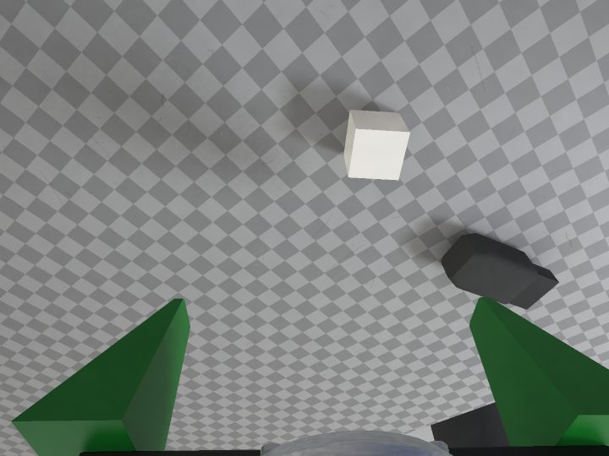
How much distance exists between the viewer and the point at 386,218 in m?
0.174

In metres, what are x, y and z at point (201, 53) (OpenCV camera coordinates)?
(-0.036, -0.061, 0.132)

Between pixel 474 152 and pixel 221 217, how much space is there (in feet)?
0.368

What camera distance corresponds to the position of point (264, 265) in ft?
0.628

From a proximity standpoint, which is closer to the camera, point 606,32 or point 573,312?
point 606,32

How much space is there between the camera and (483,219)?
17.5 centimetres

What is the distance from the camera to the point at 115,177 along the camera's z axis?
0.527ft

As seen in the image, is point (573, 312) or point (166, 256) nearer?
point (166, 256)

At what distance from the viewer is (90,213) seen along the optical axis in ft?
0.562

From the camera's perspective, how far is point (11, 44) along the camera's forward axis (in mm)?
129

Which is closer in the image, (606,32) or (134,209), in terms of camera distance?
(606,32)

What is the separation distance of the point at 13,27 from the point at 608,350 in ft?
1.112

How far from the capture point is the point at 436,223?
17.6cm

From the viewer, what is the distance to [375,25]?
127mm

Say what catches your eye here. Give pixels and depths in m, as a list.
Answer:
- cube (375,144): 0.132 m
- plug (496,271): 0.169 m

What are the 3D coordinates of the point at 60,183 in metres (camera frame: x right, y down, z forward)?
(-0.104, -0.019, 0.162)

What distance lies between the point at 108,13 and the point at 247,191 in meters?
0.078

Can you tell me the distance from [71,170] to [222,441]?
0.247 meters
